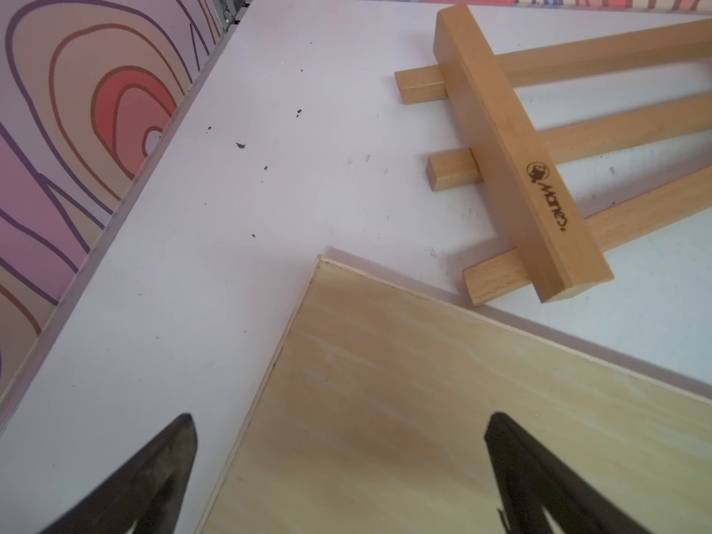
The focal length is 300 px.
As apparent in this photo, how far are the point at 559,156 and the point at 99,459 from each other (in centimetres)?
32.8

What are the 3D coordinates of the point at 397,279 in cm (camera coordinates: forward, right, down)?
(19.0, 2.6, 0.7)

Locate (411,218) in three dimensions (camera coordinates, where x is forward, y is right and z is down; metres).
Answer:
(0.204, 0.037, -0.031)

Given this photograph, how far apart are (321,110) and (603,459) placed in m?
0.271

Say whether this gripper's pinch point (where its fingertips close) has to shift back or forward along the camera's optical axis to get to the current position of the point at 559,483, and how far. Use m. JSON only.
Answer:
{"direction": "back", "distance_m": 0.027}

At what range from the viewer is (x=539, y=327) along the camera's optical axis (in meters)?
0.176

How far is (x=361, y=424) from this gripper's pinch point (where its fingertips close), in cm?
6.2

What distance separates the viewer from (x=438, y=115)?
0.237 m

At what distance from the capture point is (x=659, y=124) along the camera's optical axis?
0.659 feet

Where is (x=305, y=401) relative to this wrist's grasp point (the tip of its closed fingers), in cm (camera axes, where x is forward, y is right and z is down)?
(6.0, -2.2, 1.7)

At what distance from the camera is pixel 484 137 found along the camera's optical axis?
0.180 metres

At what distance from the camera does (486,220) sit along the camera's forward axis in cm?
20.0

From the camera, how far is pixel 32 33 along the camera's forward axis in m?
0.197

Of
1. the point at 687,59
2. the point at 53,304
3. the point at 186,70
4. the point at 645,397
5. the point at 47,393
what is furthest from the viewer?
the point at 186,70

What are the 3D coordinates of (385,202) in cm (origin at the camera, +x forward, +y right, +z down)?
(21.0, 2.0, -4.2)

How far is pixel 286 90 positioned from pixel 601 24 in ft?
0.907

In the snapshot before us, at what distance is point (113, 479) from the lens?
0.066 m

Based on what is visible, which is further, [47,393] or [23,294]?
[23,294]

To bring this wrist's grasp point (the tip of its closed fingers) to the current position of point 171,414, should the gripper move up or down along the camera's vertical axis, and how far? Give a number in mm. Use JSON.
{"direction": "down", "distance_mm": 30}

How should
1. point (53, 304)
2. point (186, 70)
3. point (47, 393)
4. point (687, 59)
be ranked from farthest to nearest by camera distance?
point (186, 70) > point (53, 304) > point (687, 59) > point (47, 393)

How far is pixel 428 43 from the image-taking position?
0.886ft

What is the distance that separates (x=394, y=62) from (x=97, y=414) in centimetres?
32.6

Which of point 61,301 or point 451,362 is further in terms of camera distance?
point 61,301

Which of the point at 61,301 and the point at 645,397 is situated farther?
the point at 61,301

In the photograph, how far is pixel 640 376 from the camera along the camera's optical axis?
15.1cm

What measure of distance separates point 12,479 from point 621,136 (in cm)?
41.4

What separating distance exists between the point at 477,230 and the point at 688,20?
270 millimetres
